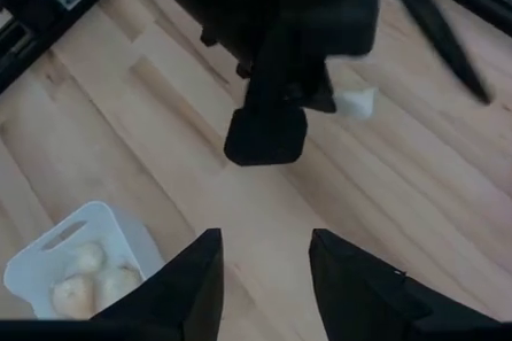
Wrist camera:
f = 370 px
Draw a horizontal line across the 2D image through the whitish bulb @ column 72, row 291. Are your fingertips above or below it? above
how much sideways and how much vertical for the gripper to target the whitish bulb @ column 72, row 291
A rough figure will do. left by 19 centimetres, down by 19 centimetres
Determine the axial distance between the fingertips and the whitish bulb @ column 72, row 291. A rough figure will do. 23 centimetres
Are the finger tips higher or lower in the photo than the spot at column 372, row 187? lower
